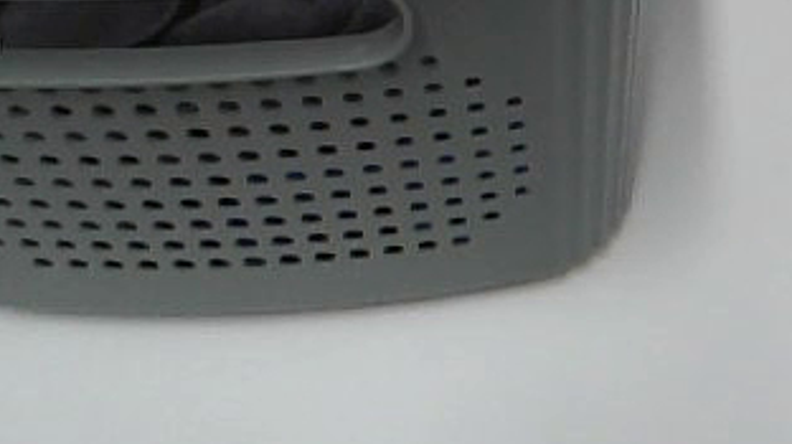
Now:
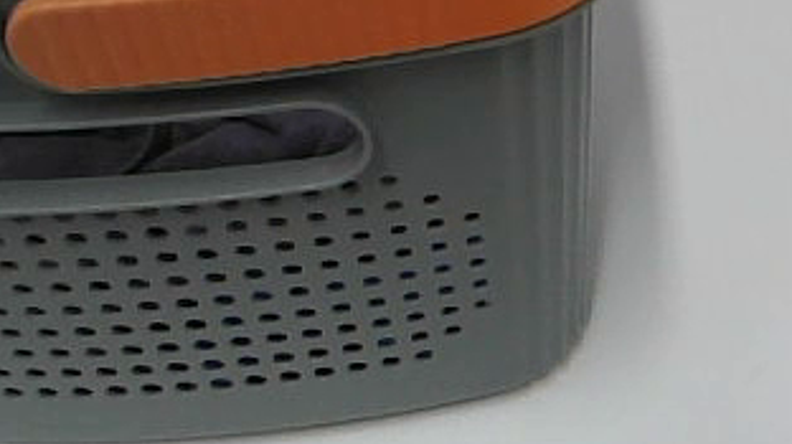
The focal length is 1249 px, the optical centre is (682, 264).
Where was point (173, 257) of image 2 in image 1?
[204, 134]
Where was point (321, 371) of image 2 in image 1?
[355, 253]
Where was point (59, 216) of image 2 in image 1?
[83, 89]
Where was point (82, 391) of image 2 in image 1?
[112, 264]
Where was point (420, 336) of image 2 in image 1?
[457, 221]
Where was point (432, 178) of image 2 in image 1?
[475, 61]
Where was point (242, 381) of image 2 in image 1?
[276, 260]
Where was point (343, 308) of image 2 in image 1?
[379, 190]
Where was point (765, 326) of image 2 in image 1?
out of view
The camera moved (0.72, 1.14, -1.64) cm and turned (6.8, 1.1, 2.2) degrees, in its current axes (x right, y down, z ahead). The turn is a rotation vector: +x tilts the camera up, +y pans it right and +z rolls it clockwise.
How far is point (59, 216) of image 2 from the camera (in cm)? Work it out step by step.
In image 1: (83, 89)
Lens distortion: small
With the camera's turn undone = (83, 89) rotated by (-6.8, -1.1, -2.2) degrees = (55, 261)
Disparity in y = 261 − 216 = 45 px
Pixels from centre = 261 − 264 = -3 px
Depth = (focal length × move down − pixels from centre × move ahead) / disparity = (1249 × 1.14 − (-3) × (-1.64)) / 45 = (1423.86 − 4.92) / 45 = 1418.94 / 45 = 31.5 cm
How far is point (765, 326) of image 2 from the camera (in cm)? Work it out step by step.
In image 1: out of view, so can't triangulate
Depth by eye ≈ 46.6 cm
